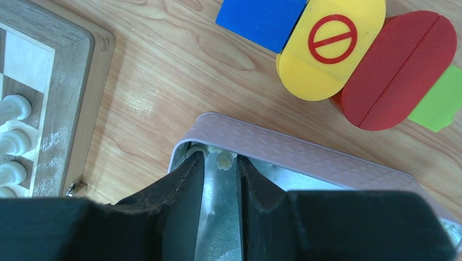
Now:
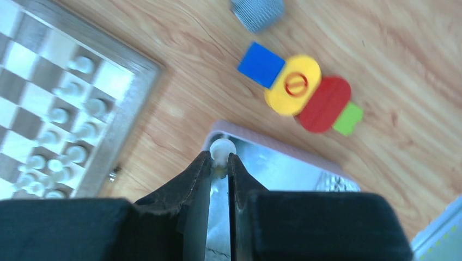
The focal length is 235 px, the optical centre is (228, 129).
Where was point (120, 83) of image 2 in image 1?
[40, 67]
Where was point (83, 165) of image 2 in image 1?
[26, 186]
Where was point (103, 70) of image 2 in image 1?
[10, 49]
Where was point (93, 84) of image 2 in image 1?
[5, 72]
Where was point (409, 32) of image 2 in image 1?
out of view
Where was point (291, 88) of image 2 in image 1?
[322, 48]
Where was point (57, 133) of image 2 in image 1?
out of view
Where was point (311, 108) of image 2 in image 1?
[366, 84]
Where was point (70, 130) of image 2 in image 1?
out of view
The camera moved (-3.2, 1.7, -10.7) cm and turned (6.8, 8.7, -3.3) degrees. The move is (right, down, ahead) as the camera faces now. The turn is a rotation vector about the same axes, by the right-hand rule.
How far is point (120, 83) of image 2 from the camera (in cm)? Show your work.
Match in image 1: (40, 67)
Lens distortion: small
With the camera's turn undone = (40, 67) rotated by (-6.8, -8.7, 3.3) degrees = (-16, 76)
Shift in x = -16 - 120 = -136 px
Pixels from centre = -16 - 228 = -244 px
Depth = (focal length * move right - pixels from centre * move ahead) / shift = (235 * (-3.2) - (-244) * (-10.7)) / (-136) = (-752 - 2610.8) / (-136) = -3362.8 / (-136) = 24.7 cm
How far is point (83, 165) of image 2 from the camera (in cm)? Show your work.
Match in image 1: (26, 186)
Lens distortion: small
With the camera's turn undone = (26, 186) rotated by (-6.8, -8.7, 3.3) degrees = (-61, 214)
Shift in x = -61 - 83 = -144 px
Pixels from centre = -61 - 228 = -289 px
Depth = (focal length * move right - pixels from centre * move ahead) / shift = (235 * (-3.2) - (-289) * (-10.7)) / (-144) = (-752 - 3092.3) / (-144) = -3844.3 / (-144) = 26.7 cm
